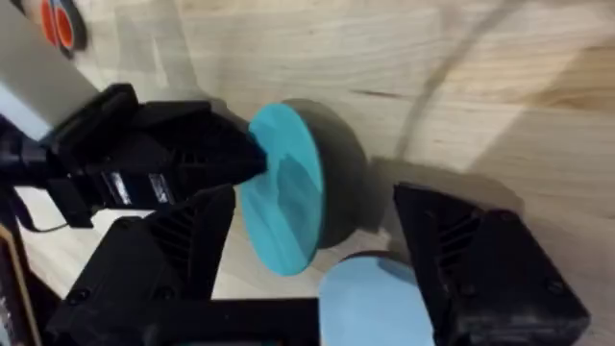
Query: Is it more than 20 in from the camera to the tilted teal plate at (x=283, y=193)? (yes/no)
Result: No
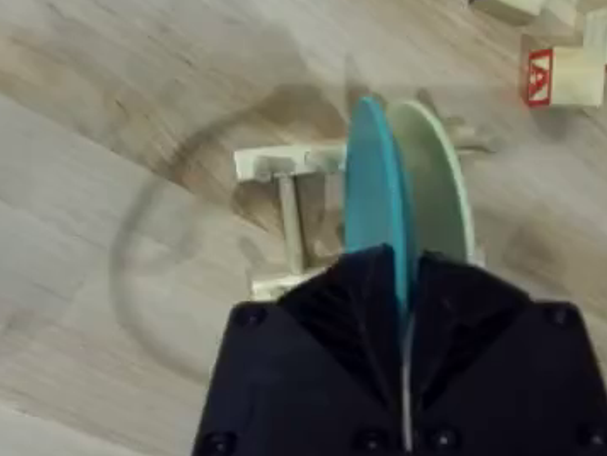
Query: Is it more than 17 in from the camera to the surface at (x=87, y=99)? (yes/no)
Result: No
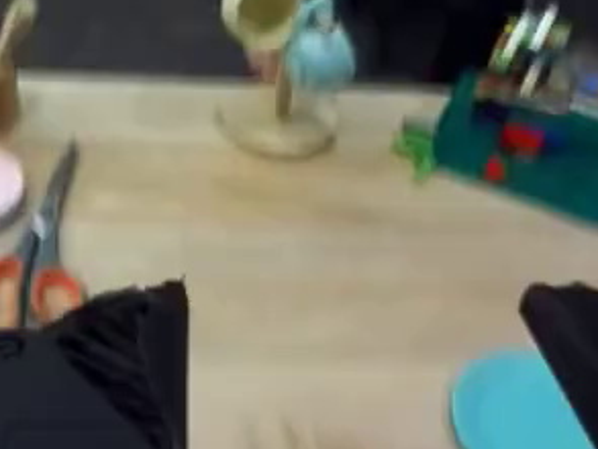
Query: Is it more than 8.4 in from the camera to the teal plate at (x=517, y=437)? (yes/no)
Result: Yes
